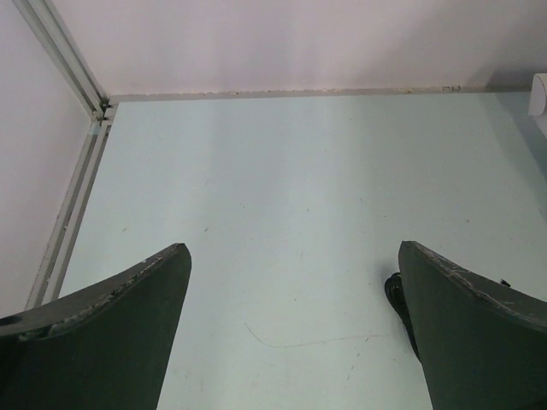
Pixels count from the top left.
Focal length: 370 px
Can you tell me which is farther away, the spot at (x=538, y=233) or the spot at (x=75, y=331)?
the spot at (x=538, y=233)
Can you tell me which is farther away, the spot at (x=498, y=380) or the spot at (x=421, y=113)?
the spot at (x=421, y=113)
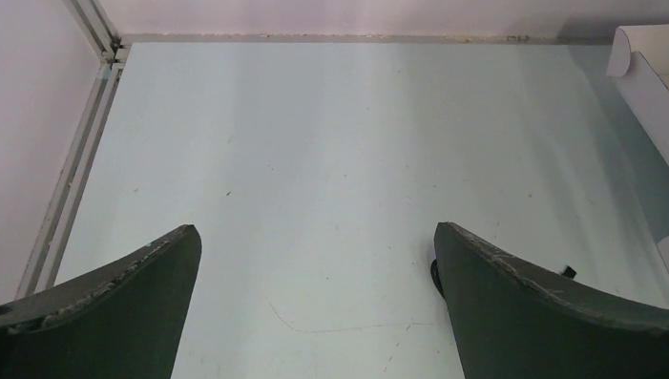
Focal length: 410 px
Can you tell me which is farther away, the spot at (x=318, y=315) or the spot at (x=472, y=285)?
the spot at (x=318, y=315)
Can you tell me which is farther away, the spot at (x=336, y=349) or the spot at (x=542, y=179)?
the spot at (x=542, y=179)
